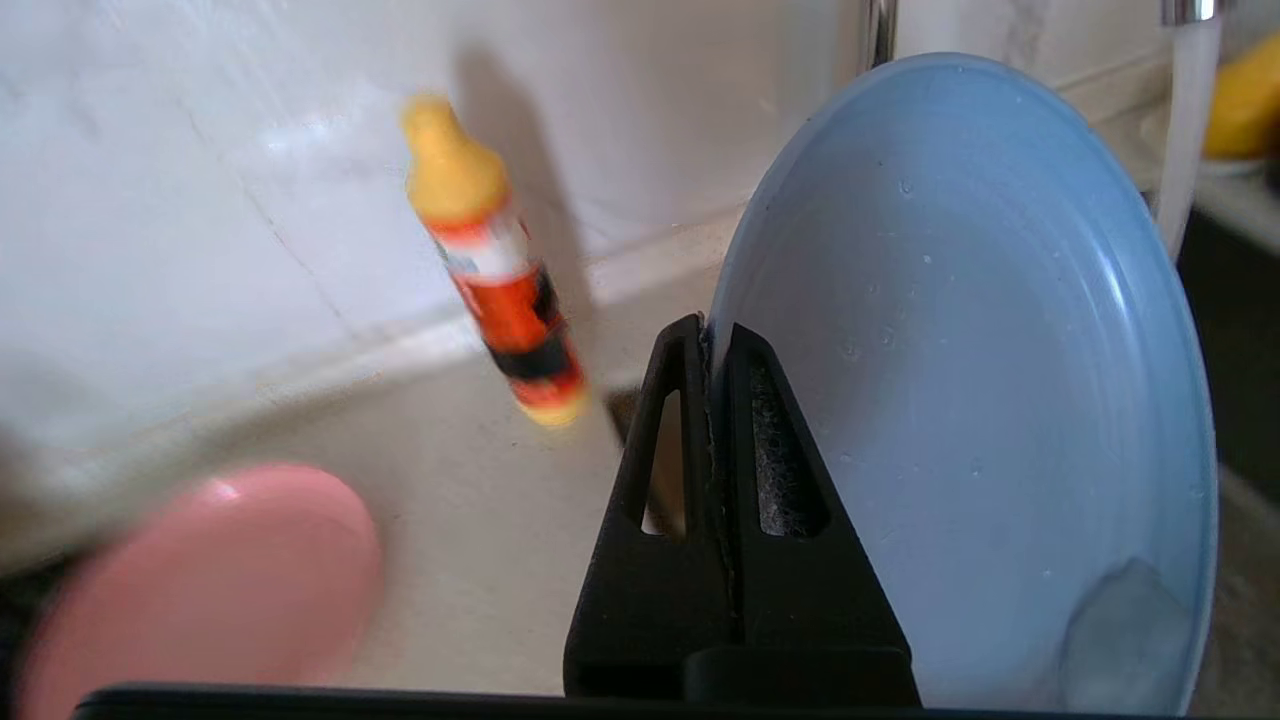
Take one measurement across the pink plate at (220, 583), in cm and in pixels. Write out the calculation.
Physical size ~ 21.2 cm
Endpoints: (50, 611), (381, 557)
Apparent size = sqrt((381 - 50)**2 + (611 - 557)**2) = 335 px
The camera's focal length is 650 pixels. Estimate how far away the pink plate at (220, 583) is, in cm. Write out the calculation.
Distance = focal length * physical size / apparent size = 650 * 21.2 / 335 = 41.1 cm
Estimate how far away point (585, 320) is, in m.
0.577
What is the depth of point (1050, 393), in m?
0.211
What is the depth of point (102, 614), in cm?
41.6
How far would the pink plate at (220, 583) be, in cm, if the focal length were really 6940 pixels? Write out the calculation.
Distance = focal length * physical size / apparent size = 6940 * 21.2 / 335 = 439.2 cm
